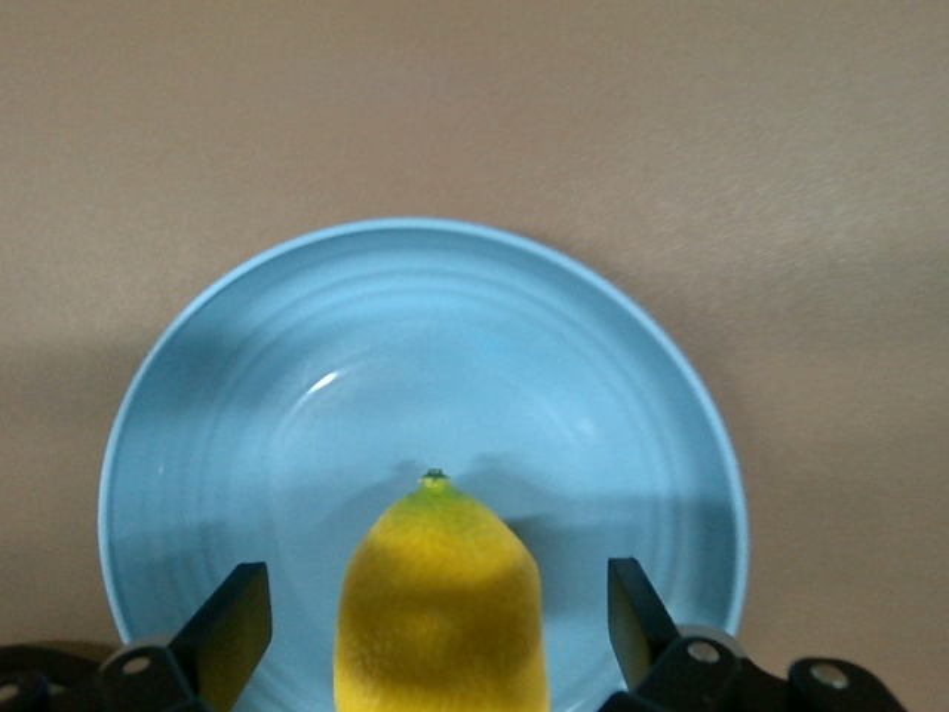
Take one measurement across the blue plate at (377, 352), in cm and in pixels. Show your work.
Actual size ≈ 18.9 cm
Edge pixels: (104, 465), (736, 465)
Apparent size = 736 - 104 = 632 px
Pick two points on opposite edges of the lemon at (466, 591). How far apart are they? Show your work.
Actual size ≈ 5.3 cm
Edge pixels: (343, 591), (540, 591)
Apparent size = 540 - 343 = 197 px
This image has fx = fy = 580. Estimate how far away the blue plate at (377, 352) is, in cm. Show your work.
Depth = focal length × actual size / apparent size = 580 × 18.9 / 632 = 17.3 cm
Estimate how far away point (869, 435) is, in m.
0.185
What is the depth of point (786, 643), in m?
0.195
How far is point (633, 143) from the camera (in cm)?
18.1
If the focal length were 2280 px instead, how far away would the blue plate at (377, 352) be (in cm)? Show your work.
Depth = focal length × actual size / apparent size = 2280 × 18.9 / 632 = 68.2 cm
